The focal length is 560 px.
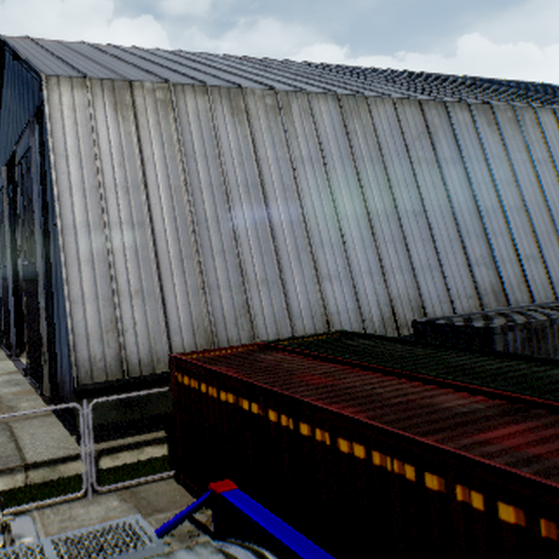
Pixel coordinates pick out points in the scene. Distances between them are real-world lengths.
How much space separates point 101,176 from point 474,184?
1622 cm

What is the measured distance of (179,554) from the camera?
4479 mm

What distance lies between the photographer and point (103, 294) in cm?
1562

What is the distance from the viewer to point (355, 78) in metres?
29.4

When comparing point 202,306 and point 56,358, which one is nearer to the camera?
point 202,306

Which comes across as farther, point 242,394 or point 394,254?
point 394,254

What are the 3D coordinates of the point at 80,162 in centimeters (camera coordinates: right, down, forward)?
(-611, -361, 1608)

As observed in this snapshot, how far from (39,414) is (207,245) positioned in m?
7.87

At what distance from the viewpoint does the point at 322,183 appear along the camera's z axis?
20878 millimetres

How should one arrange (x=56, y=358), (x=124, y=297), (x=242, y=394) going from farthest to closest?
(x=56, y=358), (x=124, y=297), (x=242, y=394)

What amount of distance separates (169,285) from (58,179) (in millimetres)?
4656

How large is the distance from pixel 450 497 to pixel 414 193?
17.8 metres

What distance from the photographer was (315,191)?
2062 cm

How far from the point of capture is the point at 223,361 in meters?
12.7

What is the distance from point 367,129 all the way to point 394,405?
15999 millimetres

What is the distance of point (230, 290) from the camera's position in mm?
17849

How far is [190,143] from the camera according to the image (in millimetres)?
18295

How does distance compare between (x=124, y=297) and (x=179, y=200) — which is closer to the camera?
(x=124, y=297)

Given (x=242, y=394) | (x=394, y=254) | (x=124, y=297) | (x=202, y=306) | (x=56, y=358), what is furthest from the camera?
(x=394, y=254)

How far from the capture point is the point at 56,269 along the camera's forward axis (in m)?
17.6

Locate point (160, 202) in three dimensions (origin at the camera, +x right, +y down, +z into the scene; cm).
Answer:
(-382, -249, 1723)

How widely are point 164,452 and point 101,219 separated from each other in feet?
22.6

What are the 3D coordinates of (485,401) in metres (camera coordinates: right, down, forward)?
(2.89, 1.73, 9.02)
